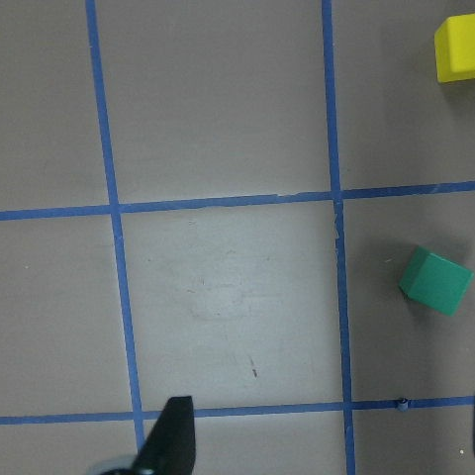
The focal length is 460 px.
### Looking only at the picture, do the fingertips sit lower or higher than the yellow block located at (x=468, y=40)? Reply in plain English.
In the picture, the fingertips appear lower than the yellow block located at (x=468, y=40).

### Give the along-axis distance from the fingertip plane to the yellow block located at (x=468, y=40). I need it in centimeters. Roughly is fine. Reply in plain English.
Along the tool axis, the yellow block located at (x=468, y=40) sits beyond the tool tip by 28 centimeters.

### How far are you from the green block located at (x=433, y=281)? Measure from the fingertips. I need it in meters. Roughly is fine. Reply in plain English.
The distance from the fingertips to the green block located at (x=433, y=281) is 0.31 meters.

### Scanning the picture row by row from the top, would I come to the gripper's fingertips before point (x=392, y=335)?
No.

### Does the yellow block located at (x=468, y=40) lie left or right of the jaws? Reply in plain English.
Measured against the claw, the yellow block located at (x=468, y=40) lies right.

